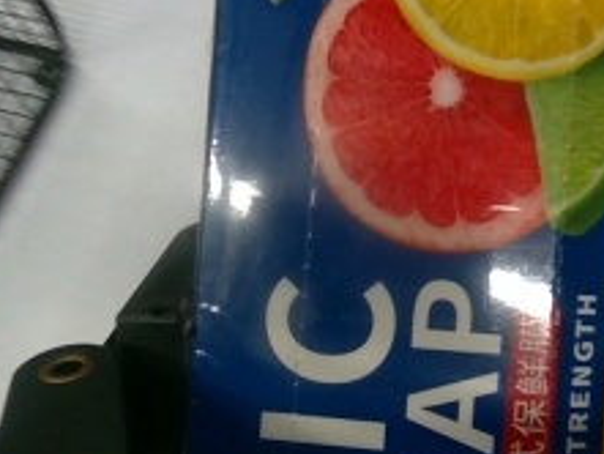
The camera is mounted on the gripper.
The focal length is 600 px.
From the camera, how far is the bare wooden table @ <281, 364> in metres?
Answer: I'd need a view that shows the bare wooden table, and this one doesn't.
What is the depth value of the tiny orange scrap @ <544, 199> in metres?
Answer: I can't see the tiny orange scrap here.
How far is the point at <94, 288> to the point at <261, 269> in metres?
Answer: approximately 0.231m
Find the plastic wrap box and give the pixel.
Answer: <422, 244>
